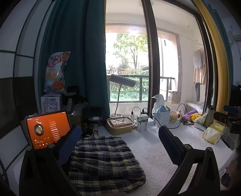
- further back: the white table cover at pixel x=152, y=157 or the food container at pixel x=120, y=123: the food container
- deeper of the spot at x=122, y=171 and the plaid pants at pixel x=104, y=161: the plaid pants at pixel x=104, y=161
- the spot at x=65, y=129 depth: 15 inches
- the plaid pants at pixel x=104, y=161 distance from the food container at pixel x=120, y=123: 11 inches
- the orange-screened tablet at pixel x=46, y=128 camera distance: 13 inches
- the spot at x=148, y=25 camera depth: 22 inches
- depth of the spot at x=173, y=86: 88 inches
- sensor-to-spot at x=152, y=134 distance: 20 inches
